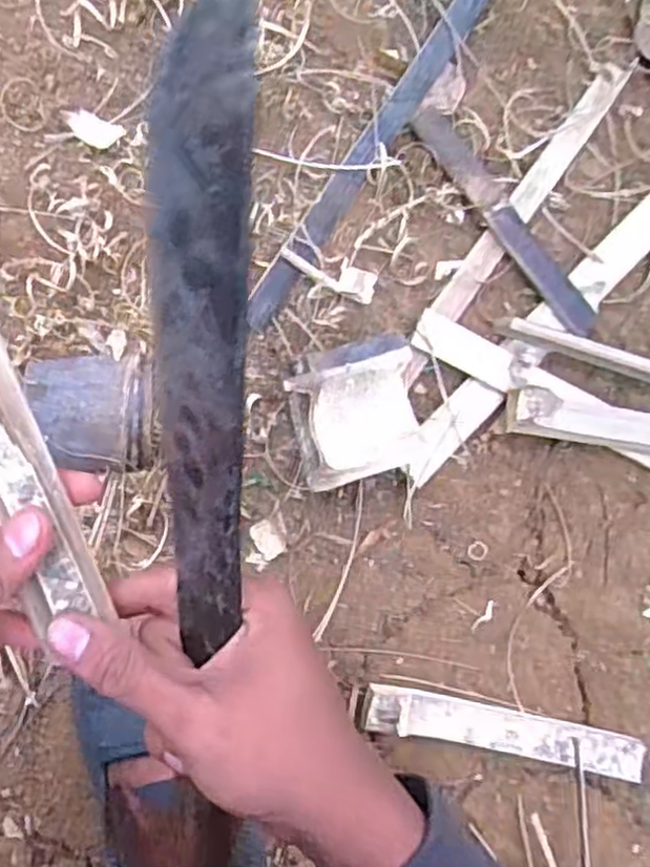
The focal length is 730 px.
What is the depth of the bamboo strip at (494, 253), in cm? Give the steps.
Endpoints: (630, 67), (407, 381)
Actual size ≈ 30.2 cm
Size in the image = √((630 − 407)² + (381 − 67)²) = 385 px
Distance from the camera = focal length × actual size / size in the image = 730 × 30.2 / 385 = 57.3 cm
